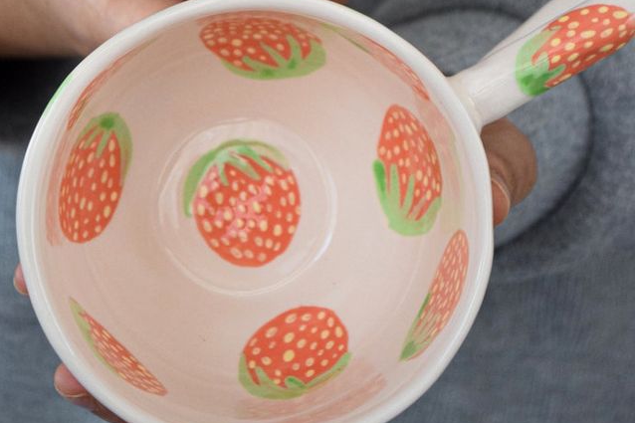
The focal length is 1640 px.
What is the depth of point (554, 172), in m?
0.491
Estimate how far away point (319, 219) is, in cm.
43.1
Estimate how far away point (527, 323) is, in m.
0.533
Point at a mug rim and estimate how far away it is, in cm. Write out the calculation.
Position in the image: (141, 36)
Endpoints: (19, 227), (490, 207)
Span in the image = sqrt((490 - 19)^2 + (227 - 207)^2) = 471 px
True span ≈ 10.5 cm
Distance from the camera = focal length * true span / span in the image = 1640 * 10.5 / 471 = 36.6 cm
